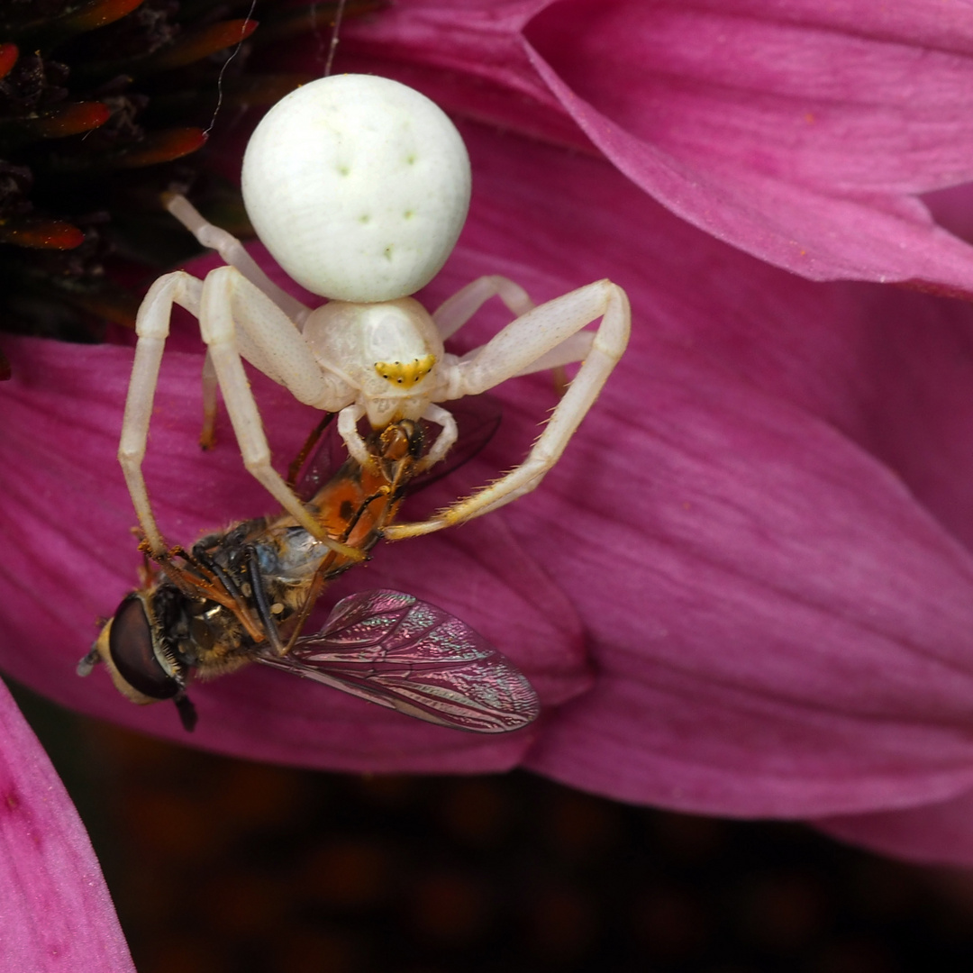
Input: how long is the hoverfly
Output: About 0.5 in
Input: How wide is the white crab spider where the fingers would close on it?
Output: About 0.6 in
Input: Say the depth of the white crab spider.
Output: About 2.7 in
